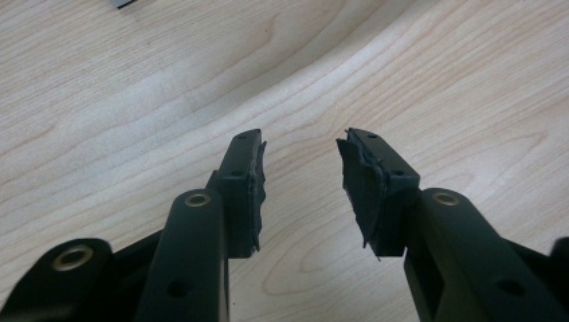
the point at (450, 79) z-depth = 16.4 centimetres
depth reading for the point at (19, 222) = 14.7 centimetres
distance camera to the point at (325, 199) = 15.2 centimetres
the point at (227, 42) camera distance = 16.4 centimetres
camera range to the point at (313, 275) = 14.7 centimetres
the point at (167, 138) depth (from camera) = 15.5 centimetres
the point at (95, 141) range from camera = 15.4 centimetres
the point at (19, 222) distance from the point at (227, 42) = 14.3 centimetres
